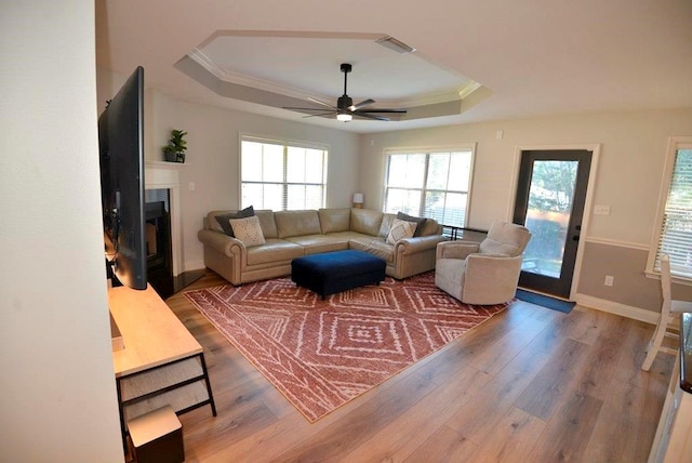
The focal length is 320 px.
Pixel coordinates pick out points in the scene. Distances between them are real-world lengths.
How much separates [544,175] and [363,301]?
2960 millimetres

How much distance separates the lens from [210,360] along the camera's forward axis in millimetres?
2457

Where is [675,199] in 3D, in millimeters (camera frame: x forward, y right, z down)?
(3404, 3509, -340)

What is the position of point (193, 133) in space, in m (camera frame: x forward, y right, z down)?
(4.39, -2.10, -1.35)

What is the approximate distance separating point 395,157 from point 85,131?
5590 mm

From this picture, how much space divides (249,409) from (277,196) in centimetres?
395

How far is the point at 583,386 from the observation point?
2.38 metres

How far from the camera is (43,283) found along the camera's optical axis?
0.88m

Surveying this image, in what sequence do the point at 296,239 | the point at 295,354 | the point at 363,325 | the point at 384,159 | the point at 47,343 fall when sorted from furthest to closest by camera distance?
the point at 384,159 → the point at 296,239 → the point at 363,325 → the point at 295,354 → the point at 47,343

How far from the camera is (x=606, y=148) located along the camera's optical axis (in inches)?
149

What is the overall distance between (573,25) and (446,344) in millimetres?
2481

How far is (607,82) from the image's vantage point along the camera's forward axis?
9.09ft

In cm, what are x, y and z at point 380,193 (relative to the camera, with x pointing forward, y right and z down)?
(633, 68, -76)

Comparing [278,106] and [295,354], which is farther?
[278,106]

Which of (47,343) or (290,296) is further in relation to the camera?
(290,296)

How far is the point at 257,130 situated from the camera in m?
5.02

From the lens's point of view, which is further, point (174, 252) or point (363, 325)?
point (174, 252)

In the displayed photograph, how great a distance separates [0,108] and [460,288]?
3.81 meters

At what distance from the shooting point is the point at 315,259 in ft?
13.0

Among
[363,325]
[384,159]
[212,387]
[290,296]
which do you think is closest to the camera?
[212,387]

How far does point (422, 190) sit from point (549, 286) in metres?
2.44

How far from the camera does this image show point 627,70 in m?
2.48

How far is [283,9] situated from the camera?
184cm
